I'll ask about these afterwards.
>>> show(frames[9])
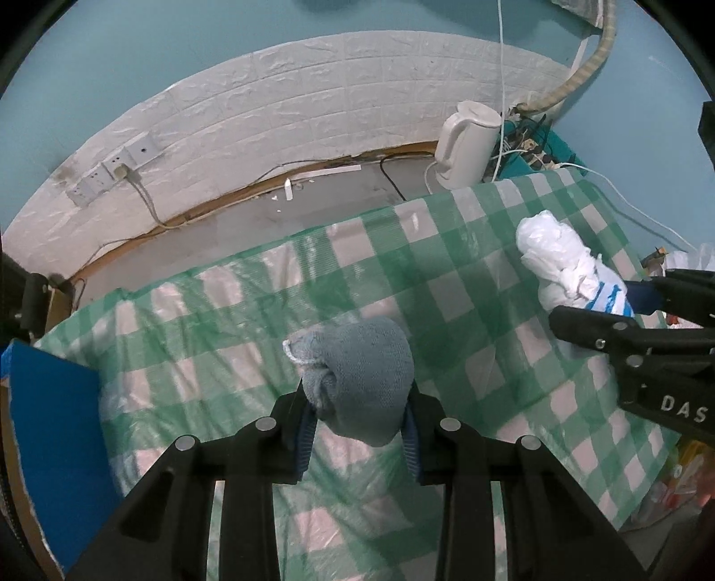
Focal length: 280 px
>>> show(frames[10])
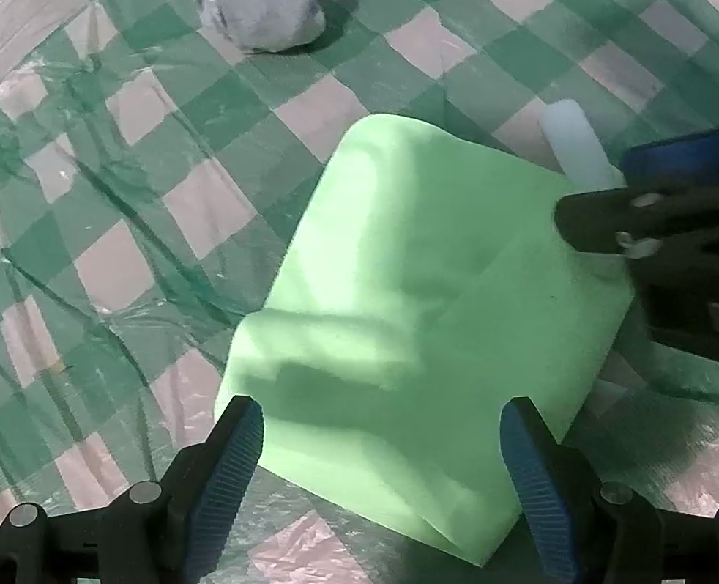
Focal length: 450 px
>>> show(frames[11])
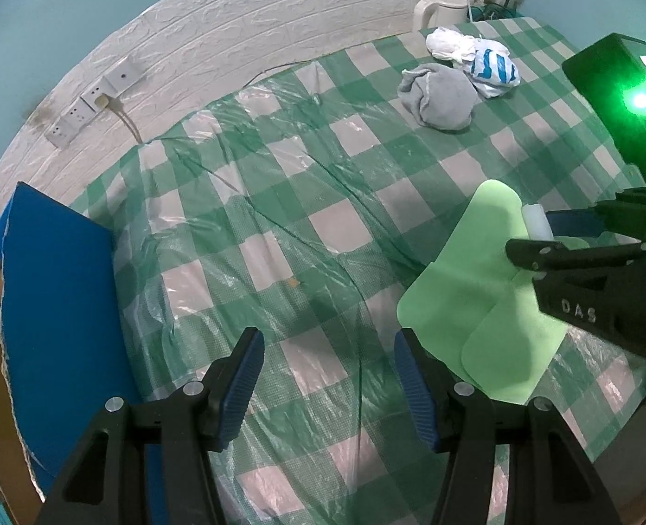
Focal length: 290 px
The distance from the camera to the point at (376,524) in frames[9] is 148 mm.
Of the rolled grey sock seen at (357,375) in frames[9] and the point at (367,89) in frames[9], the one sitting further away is the point at (367,89) in frames[9].
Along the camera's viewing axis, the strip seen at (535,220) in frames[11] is 150 mm out.
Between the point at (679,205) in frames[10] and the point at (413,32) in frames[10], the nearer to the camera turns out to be the point at (679,205) in frames[10].
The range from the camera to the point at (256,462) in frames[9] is 59 mm.
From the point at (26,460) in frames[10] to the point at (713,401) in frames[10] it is 263 mm.
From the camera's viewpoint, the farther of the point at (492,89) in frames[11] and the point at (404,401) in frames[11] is the point at (492,89) in frames[11].
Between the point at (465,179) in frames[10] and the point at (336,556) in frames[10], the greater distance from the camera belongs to the point at (465,179) in frames[10].
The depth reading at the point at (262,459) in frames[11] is 134 mm.
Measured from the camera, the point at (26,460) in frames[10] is 139 mm away.
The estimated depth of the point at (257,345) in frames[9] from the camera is 193 mm.
